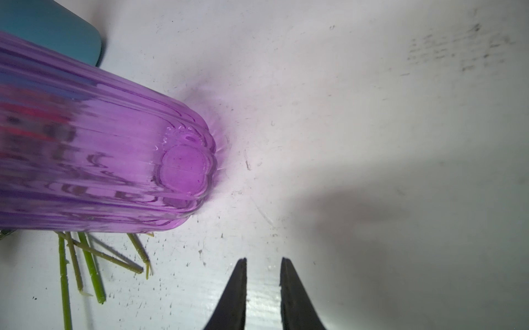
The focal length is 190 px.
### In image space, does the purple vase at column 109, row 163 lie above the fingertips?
yes

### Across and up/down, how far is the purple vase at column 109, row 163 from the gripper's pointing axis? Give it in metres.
0.085 metres to the left, 0.041 metres up

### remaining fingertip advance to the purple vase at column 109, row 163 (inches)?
1.2 inches

